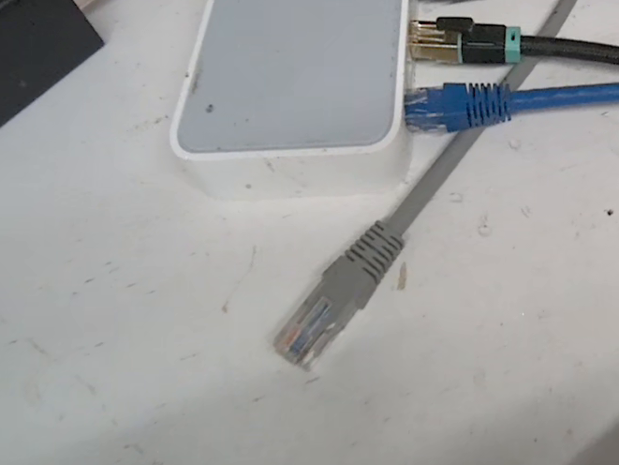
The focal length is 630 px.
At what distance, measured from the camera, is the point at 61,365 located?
21.4 cm

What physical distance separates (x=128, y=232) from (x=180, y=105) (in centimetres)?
4.1

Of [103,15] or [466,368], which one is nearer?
[466,368]

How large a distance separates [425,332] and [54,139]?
0.15 meters

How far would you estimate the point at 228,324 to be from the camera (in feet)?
0.67

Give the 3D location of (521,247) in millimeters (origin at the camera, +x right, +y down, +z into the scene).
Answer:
(64, 5, 188)

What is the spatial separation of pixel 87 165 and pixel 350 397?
0.395 feet

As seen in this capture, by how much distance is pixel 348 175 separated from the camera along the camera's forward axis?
0.670ft

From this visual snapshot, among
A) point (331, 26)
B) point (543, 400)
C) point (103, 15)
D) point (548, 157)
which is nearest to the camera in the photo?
point (543, 400)

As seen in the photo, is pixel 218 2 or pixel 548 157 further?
pixel 218 2

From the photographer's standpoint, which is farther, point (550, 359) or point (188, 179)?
point (188, 179)

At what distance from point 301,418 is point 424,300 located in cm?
4.4

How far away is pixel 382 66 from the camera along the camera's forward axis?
20.6cm

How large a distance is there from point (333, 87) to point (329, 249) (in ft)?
0.16

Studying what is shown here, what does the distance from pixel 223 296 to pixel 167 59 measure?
9.7 cm

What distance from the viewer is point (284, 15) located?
22.6cm

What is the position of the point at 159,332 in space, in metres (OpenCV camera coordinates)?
(-0.039, 0.026, 0.210)

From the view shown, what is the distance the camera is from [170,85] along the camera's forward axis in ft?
0.83

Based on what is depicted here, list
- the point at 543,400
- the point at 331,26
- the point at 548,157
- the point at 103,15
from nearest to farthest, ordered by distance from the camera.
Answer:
the point at 543,400 → the point at 548,157 → the point at 331,26 → the point at 103,15

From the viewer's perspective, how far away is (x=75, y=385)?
21.0 centimetres

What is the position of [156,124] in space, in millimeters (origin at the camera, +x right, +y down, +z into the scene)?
(-49, -36, 248)

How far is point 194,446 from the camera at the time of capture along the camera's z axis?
192 millimetres

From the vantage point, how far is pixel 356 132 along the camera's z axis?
0.20m
